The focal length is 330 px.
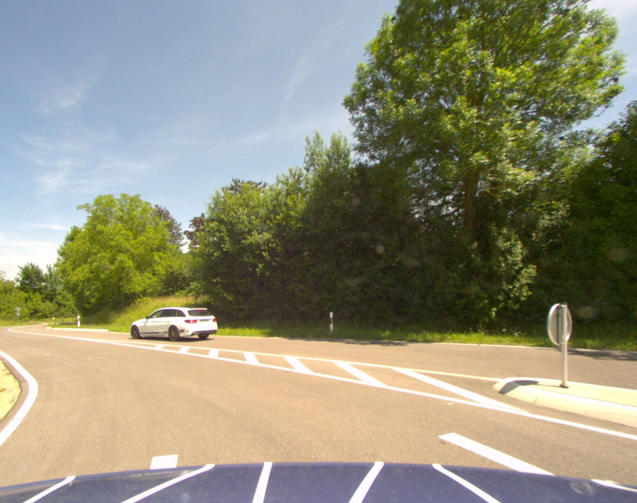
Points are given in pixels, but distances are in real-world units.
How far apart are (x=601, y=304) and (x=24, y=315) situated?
73259 mm

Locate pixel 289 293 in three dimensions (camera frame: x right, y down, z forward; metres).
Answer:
(-1.78, 2.38, 18.63)

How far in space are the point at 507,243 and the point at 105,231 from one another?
27764 mm

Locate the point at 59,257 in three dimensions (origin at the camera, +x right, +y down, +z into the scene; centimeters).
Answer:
(-3338, 46, 3797)

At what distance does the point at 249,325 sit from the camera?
1887cm

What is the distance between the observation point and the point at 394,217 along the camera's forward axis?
13.9m

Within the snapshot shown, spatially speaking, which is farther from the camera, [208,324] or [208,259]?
[208,259]

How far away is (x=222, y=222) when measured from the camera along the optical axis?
64.8ft

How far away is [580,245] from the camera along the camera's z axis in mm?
12751

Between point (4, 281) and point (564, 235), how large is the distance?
76589mm

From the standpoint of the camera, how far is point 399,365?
808 cm

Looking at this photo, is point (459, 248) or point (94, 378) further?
point (459, 248)

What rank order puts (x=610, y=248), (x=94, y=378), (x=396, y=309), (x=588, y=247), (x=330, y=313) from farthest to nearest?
(x=330, y=313) → (x=396, y=309) → (x=588, y=247) → (x=610, y=248) → (x=94, y=378)

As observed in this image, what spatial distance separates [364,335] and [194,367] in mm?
7648

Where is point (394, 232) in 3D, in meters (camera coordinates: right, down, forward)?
(3.40, -0.80, 16.41)

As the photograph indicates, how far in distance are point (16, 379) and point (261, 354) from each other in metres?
6.24

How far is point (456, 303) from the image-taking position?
14.7m

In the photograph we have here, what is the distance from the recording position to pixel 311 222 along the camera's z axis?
1640 cm

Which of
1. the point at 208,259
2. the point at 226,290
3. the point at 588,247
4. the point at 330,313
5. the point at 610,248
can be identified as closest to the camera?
the point at 610,248

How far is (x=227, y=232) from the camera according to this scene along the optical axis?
19605mm

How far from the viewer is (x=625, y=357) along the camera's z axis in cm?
897

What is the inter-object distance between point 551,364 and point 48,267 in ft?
270

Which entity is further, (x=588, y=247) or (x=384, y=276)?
(x=384, y=276)
